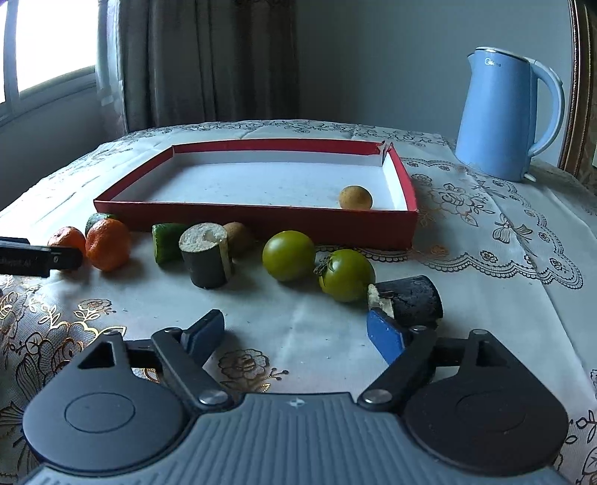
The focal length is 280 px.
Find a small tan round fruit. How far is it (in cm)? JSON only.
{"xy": [355, 197], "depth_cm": 24.3}
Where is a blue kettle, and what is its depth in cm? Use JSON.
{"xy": [496, 142], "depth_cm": 35.1}
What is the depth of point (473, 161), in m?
0.399
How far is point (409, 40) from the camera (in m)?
0.839
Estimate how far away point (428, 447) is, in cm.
3.8
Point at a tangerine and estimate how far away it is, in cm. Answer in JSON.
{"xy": [108, 236], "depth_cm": 18.2}
